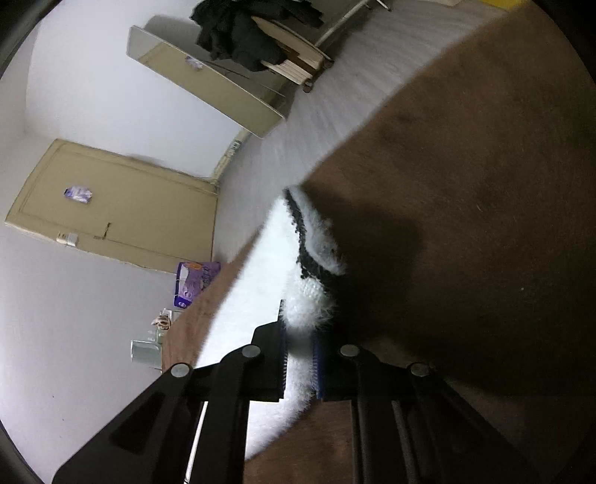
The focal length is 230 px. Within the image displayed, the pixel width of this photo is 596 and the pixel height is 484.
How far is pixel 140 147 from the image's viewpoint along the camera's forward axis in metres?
1.667

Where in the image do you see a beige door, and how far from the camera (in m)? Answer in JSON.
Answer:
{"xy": [111, 208], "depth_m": 1.498}

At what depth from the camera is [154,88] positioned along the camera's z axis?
47.63 inches

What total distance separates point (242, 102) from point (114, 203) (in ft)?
4.551

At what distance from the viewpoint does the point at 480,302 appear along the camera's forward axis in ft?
0.242

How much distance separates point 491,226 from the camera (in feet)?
0.250

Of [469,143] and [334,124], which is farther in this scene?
[334,124]

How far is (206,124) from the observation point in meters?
1.651

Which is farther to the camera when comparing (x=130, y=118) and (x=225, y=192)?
(x=225, y=192)

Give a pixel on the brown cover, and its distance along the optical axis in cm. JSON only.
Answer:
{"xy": [465, 185], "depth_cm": 9.0}

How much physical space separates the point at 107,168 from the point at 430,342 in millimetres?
2531

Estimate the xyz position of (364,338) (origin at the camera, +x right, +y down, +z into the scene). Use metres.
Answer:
(0.039, 0.051, 0.118)

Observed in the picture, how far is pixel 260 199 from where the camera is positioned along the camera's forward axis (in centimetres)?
141.9

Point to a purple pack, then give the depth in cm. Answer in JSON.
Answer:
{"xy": [196, 282], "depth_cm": 143.5}

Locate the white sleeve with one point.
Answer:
(304,302)

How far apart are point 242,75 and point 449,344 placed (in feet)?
5.868

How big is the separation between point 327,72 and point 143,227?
6.132 feet

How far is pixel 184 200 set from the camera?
79.70 inches

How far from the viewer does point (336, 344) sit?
0.293ft

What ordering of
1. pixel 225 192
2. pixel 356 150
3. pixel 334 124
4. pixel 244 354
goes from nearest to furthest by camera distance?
pixel 244 354 → pixel 356 150 → pixel 334 124 → pixel 225 192

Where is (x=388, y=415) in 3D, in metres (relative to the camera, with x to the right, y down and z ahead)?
(0.026, 0.047, 0.048)
